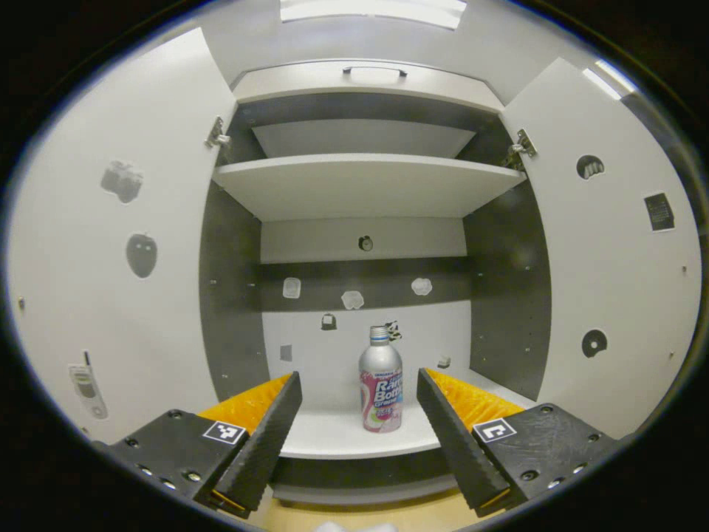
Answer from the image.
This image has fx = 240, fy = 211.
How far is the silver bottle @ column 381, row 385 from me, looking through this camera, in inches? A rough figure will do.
The silver bottle @ column 381, row 385 sits about 11 in away.
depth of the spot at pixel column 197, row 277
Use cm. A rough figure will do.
It's 24 cm away.
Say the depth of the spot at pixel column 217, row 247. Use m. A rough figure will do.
The depth is 0.30 m.
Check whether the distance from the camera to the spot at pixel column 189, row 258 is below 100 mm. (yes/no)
no
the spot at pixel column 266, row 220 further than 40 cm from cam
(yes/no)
yes
